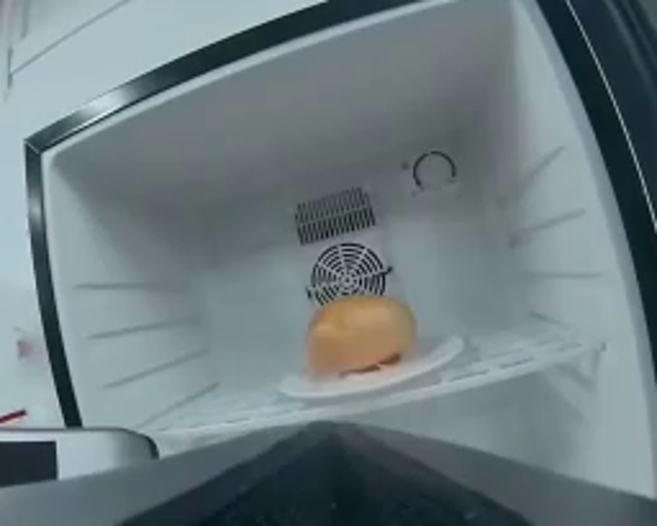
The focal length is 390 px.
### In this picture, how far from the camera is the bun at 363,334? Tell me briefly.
Somewhere near 29.3 centimeters.

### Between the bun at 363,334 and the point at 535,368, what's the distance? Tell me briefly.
About 12.5 centimeters, straight-line.

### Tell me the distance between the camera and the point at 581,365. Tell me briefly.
About 25.8 centimeters from the camera.

